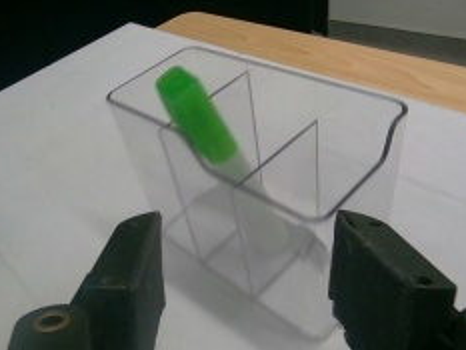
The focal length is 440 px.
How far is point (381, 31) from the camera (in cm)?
162.4
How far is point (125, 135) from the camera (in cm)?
22.4
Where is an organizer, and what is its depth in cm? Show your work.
Position in the image: (315, 127)
Edge pixels: (217, 272), (273, 66)
Size in the image = √((273 - 217)² + (272 - 66)²) = 213 px
True size ≈ 11.1 cm
Distance = focal length × true size / size in the image = 440 × 11.1 / 213 = 22.9 cm
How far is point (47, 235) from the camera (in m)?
0.30
